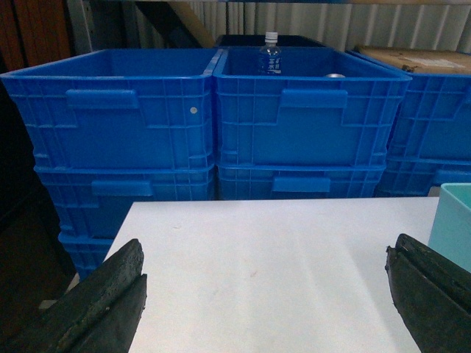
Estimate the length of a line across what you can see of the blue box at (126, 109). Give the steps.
Physical size ≈ 30.2 cm
Edges: (19, 109), (211, 109)
Size in the image = 211 - 19 = 192 px
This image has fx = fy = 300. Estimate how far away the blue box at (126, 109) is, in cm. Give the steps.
Distance = focal length × physical size / size in the image = 300 × 30.2 / 192 = 47.2 cm
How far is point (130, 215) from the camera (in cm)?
49.7
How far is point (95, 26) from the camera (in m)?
0.86
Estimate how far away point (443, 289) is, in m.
0.08
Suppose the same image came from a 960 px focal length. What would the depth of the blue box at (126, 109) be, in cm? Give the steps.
Distance = focal length × physical size / size in the image = 960 × 30.2 / 192 = 151.0 cm
